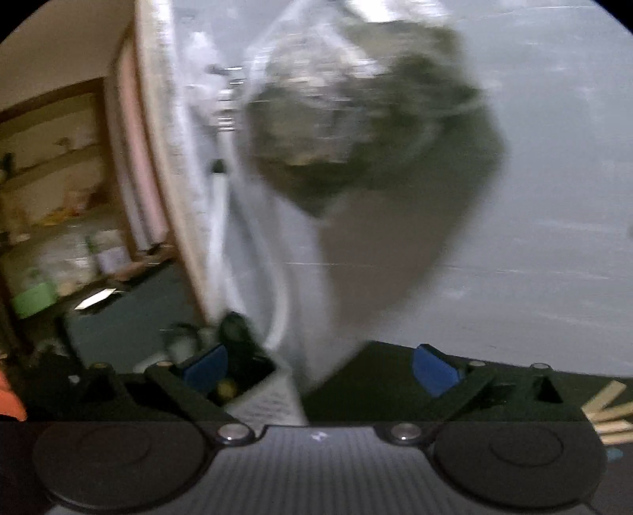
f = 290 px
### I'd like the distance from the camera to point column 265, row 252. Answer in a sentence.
In camera coordinates, point column 265, row 252 has a depth of 62.9 cm.

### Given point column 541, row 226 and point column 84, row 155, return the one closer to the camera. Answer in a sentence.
Of point column 84, row 155 and point column 541, row 226, the one nearer the lens is point column 541, row 226.

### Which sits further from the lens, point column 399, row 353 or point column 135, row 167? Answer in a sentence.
In terms of distance to the camera, between point column 135, row 167 and point column 399, row 353 the larger belongs to point column 135, row 167.

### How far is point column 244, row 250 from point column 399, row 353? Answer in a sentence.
Going straight from point column 244, row 250 to point column 399, row 353 covers 37.0 cm.

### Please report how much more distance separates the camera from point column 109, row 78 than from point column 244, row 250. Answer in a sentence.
How much farther point column 109, row 78 is than point column 244, row 250 from the camera: 51.5 cm.

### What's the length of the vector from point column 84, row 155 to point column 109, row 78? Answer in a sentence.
The segment joining point column 84, row 155 and point column 109, row 78 has a length of 50.2 cm.

